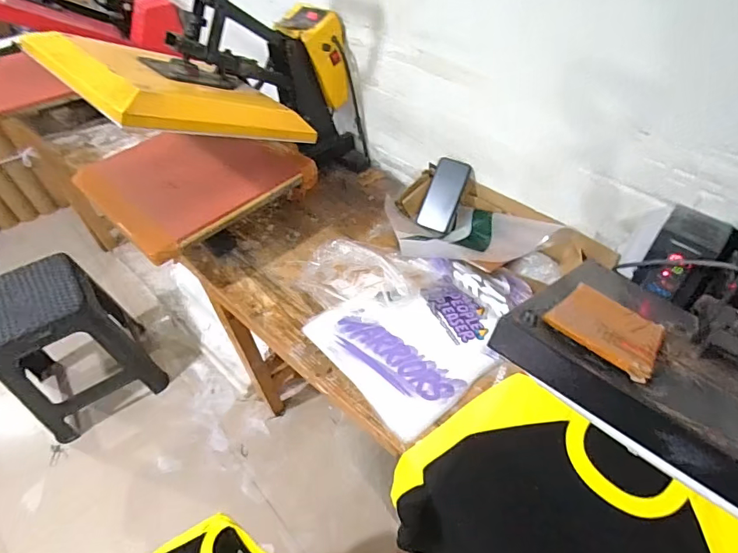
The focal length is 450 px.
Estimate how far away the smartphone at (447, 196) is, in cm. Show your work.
Edge pixels: (456, 159), (432, 231)
Real span across the line of sight ≈ 17.4 cm
Span in pixels = √((456 - 432)² + (231 - 159)²) = 76 px
Depth = focal length · real span / span in pixels = 450 · 17.4 / 76 = 103.0 cm
